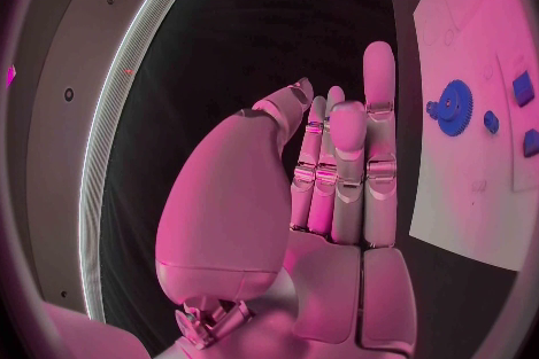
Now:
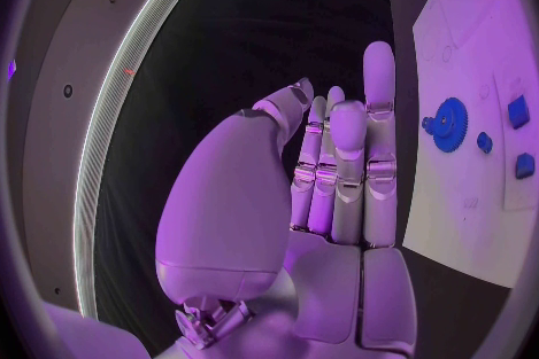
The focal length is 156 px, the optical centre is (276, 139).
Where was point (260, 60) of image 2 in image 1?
[260, 52]
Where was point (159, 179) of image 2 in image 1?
[162, 177]
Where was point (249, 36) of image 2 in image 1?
[249, 29]
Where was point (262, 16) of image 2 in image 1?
[261, 9]
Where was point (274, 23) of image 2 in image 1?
[273, 15]
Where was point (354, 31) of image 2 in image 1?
[355, 20]
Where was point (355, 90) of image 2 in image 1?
[357, 78]
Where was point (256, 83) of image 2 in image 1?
[257, 75]
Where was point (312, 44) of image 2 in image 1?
[312, 34]
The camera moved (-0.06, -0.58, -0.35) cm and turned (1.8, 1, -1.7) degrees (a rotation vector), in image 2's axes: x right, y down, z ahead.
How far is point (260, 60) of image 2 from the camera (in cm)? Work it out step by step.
In image 1: (260, 52)
Lens distortion: too large to triangulate
Depth ≈ 67.4 cm
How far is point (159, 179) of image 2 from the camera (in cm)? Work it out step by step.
In image 1: (162, 177)
Lens distortion: too large to triangulate
Depth ≈ 69.8 cm
